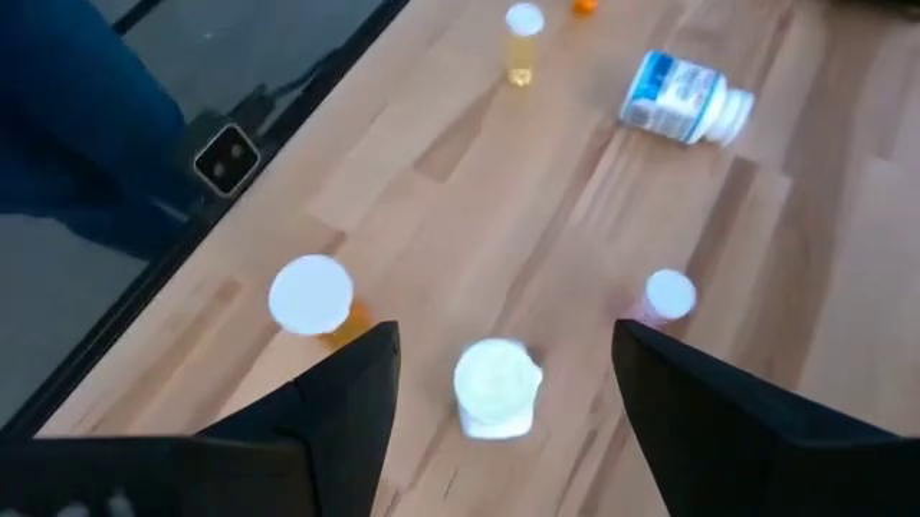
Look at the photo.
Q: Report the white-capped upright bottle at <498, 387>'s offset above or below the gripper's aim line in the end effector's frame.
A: Down by 7 centimetres
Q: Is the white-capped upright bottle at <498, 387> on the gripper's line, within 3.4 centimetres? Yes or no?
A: No
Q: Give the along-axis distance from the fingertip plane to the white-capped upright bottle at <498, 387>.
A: 8 centimetres
